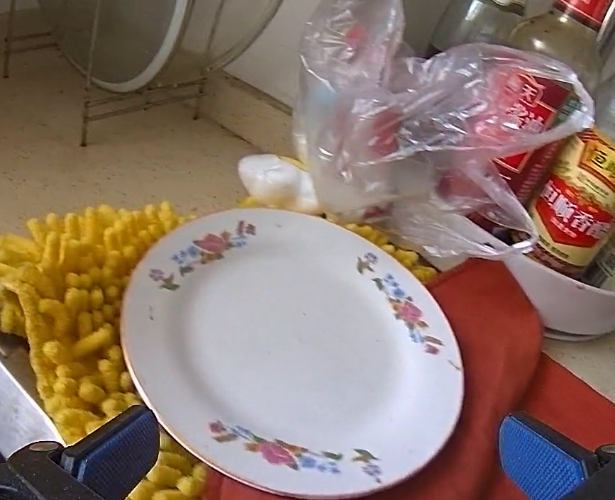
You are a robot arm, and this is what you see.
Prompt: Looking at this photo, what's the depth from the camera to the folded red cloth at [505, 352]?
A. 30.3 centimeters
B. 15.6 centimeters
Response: A

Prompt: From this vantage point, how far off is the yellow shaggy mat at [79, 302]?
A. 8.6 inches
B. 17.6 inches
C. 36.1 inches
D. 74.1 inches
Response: A

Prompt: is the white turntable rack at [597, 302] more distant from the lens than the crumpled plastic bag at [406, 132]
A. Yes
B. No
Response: A

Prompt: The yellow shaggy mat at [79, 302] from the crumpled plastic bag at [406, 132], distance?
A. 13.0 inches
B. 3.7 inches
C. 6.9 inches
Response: C

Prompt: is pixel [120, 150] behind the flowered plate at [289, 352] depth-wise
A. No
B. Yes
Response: B

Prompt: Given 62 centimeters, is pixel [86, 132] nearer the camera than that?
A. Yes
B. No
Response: A

